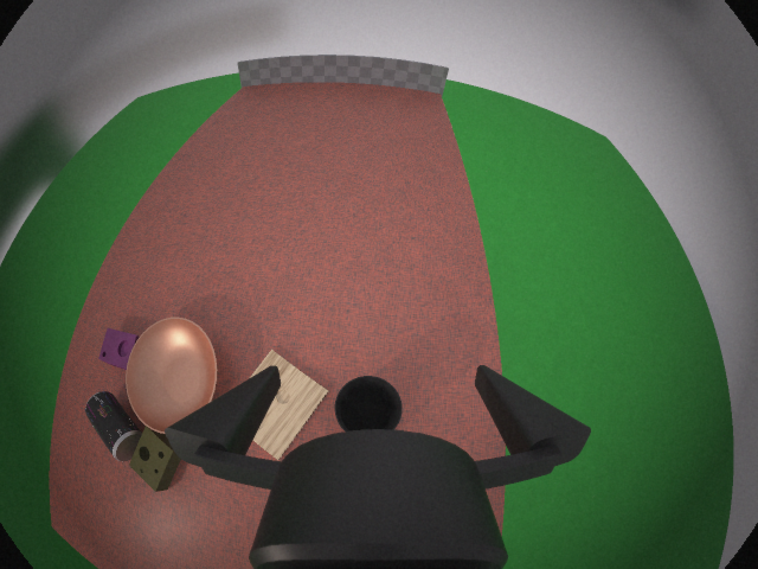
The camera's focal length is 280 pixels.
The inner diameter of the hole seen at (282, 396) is 0.022m.
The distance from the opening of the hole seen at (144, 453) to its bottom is 0.018m.
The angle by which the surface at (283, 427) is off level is 0 deg.
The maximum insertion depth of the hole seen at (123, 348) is 0.008m.
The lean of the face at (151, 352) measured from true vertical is 46 deg.
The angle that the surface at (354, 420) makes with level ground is 0 deg.
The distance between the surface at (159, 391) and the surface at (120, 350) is 0.121m.
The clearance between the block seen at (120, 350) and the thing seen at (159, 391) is 0.015m.
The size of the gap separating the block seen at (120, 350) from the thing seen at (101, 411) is 0.052m.
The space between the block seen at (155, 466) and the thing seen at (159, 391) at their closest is 0.010m.
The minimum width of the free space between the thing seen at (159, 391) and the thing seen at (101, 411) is 0.025m.
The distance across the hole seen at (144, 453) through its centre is 0.025m.
